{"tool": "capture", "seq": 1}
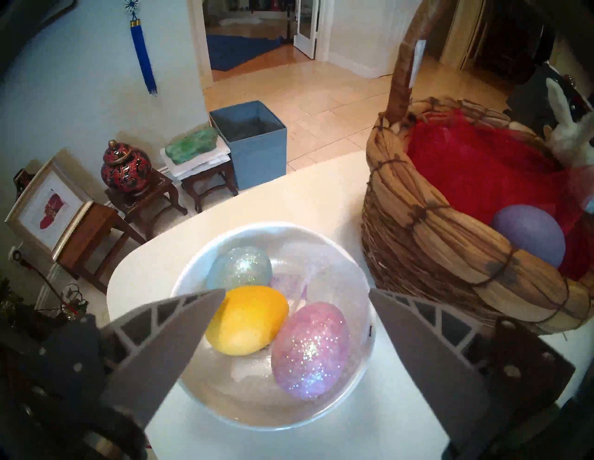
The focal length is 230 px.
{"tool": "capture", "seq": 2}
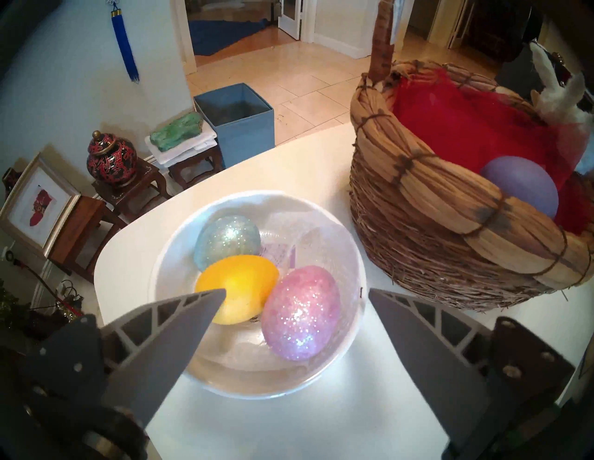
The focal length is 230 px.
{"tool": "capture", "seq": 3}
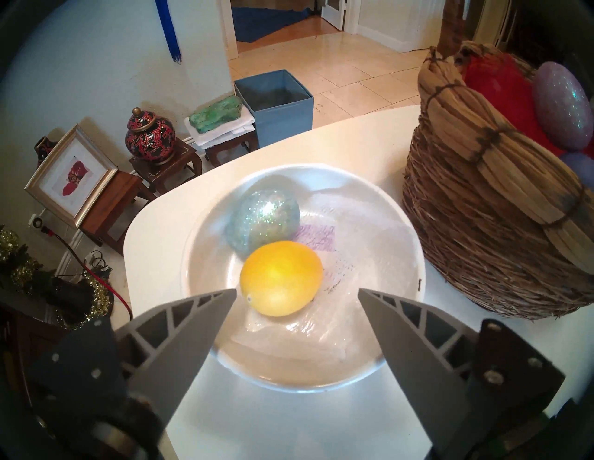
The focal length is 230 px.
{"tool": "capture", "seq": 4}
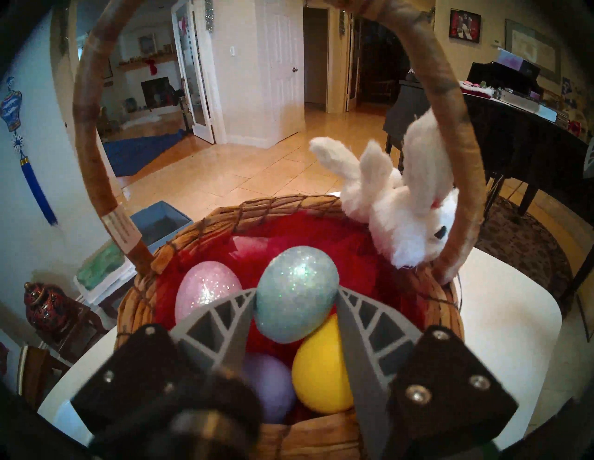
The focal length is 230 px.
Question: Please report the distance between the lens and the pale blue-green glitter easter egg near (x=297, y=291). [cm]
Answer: 10.7 cm

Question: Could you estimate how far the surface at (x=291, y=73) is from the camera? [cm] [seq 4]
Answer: 293.9 cm

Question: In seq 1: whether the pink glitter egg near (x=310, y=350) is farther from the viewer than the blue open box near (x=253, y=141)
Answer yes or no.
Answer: no

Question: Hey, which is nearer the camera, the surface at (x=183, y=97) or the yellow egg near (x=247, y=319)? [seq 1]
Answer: the yellow egg near (x=247, y=319)

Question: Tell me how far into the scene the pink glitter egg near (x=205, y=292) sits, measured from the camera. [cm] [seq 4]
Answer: 11.4 cm

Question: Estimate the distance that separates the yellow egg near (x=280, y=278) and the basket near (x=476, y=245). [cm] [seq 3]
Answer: 11.2 cm

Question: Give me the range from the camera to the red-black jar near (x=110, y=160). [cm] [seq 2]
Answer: 77.1 cm

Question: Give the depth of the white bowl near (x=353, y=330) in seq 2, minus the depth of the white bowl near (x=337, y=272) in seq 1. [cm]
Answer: -4.8 cm

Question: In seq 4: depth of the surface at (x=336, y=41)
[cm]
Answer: 372.4 cm

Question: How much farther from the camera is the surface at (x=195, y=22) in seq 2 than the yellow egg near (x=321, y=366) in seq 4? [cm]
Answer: 312.3 cm

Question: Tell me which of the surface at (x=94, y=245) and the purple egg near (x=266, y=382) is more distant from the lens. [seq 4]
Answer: the surface at (x=94, y=245)

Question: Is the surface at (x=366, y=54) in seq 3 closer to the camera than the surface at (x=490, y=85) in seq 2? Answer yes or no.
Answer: no

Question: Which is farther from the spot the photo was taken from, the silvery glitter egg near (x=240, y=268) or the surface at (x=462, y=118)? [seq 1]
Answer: the surface at (x=462, y=118)

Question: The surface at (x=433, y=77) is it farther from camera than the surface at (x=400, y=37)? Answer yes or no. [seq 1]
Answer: yes

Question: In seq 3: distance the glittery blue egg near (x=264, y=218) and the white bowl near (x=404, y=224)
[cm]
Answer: 8.6 cm

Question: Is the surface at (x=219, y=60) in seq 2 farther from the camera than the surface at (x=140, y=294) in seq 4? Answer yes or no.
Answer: yes

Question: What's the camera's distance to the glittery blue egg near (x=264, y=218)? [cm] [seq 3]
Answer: 14.1 cm

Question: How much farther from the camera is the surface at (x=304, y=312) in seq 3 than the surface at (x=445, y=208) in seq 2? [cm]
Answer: 5.0 cm

